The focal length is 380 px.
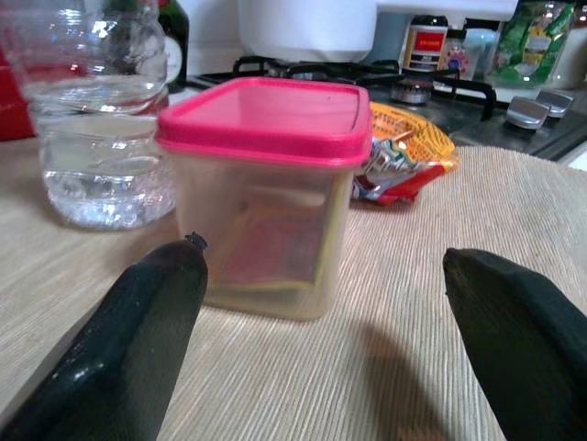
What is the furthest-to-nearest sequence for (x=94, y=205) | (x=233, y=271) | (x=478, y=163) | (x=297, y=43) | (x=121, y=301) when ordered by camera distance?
(x=297, y=43) > (x=478, y=163) > (x=94, y=205) > (x=233, y=271) > (x=121, y=301)

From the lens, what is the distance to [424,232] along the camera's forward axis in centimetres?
19.0

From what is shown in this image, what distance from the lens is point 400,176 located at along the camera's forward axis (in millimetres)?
196

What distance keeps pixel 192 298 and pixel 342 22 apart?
0.452 m

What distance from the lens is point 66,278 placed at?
144 millimetres

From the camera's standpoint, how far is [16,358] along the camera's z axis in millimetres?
110

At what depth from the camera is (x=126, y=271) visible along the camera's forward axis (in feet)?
0.243

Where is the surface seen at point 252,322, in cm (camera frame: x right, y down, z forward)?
(-1.5, 3.5, 13.1)

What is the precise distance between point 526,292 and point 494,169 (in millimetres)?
212

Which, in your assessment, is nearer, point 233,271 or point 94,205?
point 233,271

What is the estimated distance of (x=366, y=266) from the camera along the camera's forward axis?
162 millimetres

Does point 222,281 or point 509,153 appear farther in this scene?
point 509,153

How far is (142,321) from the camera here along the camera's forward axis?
0.204 ft

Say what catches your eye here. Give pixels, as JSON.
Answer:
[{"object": "clear round glass", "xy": [97, 161]}]

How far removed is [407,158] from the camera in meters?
0.195

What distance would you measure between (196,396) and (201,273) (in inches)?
1.42

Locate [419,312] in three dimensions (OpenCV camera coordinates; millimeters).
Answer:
(46, 34, 138)

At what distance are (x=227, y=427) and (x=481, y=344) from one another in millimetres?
66
